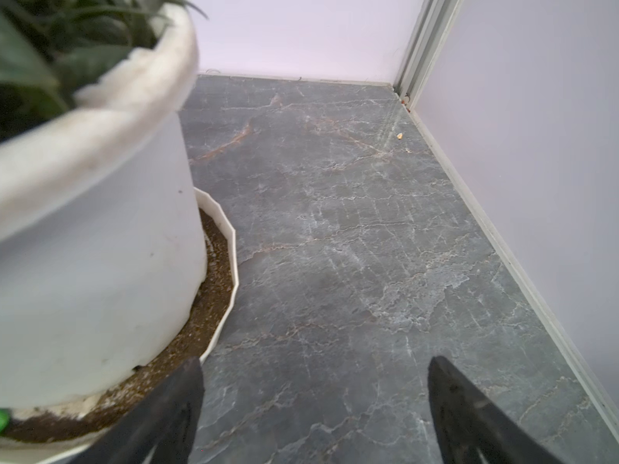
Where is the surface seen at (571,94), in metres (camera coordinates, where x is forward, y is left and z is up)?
(0.235, -0.244, 0.120)

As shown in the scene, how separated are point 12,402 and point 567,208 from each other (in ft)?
1.287

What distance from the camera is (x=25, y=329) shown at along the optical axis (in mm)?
82

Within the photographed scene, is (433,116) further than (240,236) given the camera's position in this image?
Yes

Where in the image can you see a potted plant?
(60, 241)

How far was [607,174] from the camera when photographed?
0.212 meters

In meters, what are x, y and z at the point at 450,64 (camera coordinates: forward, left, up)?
(0.359, -0.199, 0.221)

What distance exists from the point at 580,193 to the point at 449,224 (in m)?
0.111

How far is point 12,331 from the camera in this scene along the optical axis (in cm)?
8.0

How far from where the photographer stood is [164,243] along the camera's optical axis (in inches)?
4.30

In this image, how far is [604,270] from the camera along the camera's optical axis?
21.2 cm

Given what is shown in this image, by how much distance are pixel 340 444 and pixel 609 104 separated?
1.054 feet

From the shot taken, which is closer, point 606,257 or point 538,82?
point 606,257

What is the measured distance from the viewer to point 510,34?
286 mm

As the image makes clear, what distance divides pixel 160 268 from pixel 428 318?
0.592 feet

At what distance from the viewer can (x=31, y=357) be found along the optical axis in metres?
0.093

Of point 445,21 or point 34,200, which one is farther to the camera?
point 445,21

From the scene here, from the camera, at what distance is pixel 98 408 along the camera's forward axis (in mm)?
136
